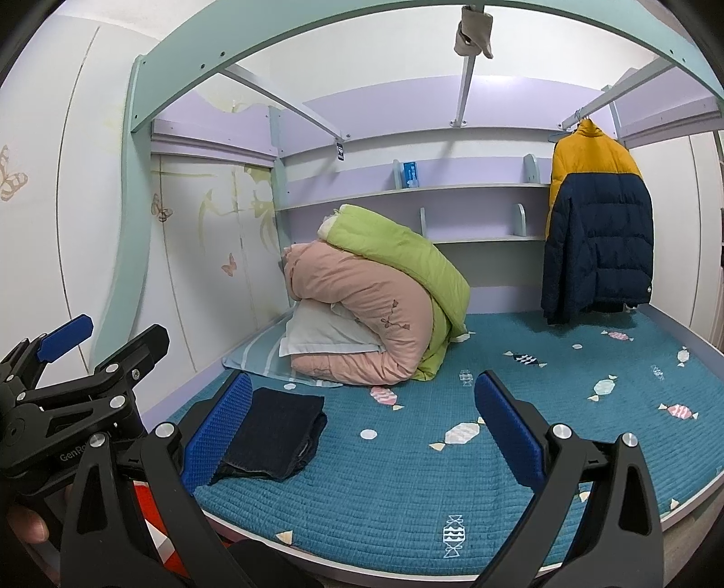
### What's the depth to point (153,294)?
About 0.701 meters from the camera.

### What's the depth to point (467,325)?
About 1.233 meters from the camera.

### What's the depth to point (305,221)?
About 1.439 meters from the camera.

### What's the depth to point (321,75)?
About 1.176 meters from the camera.

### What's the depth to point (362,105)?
About 1.174 meters from the camera.

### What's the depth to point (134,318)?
About 0.594 meters from the camera.

